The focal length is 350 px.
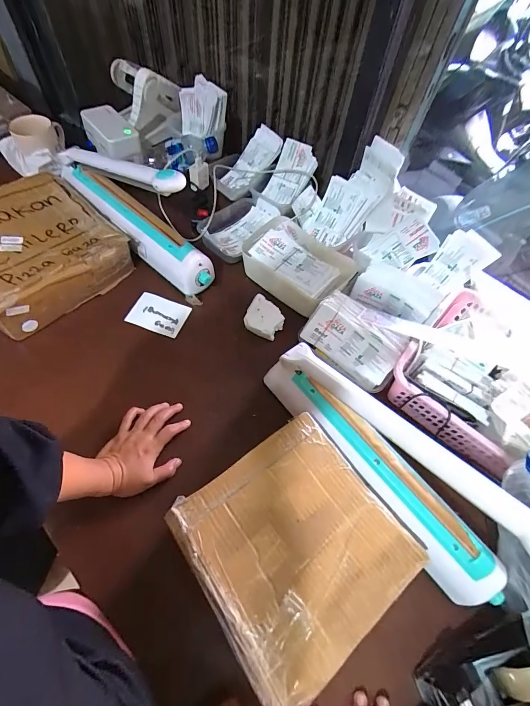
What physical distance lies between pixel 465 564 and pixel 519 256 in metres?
0.597

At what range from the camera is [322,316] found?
0.586 metres

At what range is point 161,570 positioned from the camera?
459mm

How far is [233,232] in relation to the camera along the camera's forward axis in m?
0.757

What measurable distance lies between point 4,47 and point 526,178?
1804 mm

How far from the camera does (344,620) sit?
382 millimetres

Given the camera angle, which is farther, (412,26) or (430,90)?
(430,90)

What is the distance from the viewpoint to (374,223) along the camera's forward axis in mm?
694

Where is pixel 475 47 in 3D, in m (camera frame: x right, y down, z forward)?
(0.804, -1.166, 1.323)

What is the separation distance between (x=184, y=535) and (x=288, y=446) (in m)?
0.166

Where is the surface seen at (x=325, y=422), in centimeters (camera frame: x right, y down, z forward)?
(9.0, 10.3, 51.5)

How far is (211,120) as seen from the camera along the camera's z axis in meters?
0.875

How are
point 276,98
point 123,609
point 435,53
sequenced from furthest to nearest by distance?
point 276,98 → point 435,53 → point 123,609

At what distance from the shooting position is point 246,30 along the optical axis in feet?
2.522

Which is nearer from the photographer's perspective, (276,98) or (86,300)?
(86,300)

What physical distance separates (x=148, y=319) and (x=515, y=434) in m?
0.604

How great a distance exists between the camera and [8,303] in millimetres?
538

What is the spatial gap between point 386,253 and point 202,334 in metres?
0.402

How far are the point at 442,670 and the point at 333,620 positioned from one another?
140 mm

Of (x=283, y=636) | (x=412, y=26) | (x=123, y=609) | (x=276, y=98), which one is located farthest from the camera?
(x=276, y=98)

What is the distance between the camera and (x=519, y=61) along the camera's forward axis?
1326 mm

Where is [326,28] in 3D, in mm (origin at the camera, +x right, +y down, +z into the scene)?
(115, -603, 643)

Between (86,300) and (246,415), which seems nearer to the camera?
(246,415)
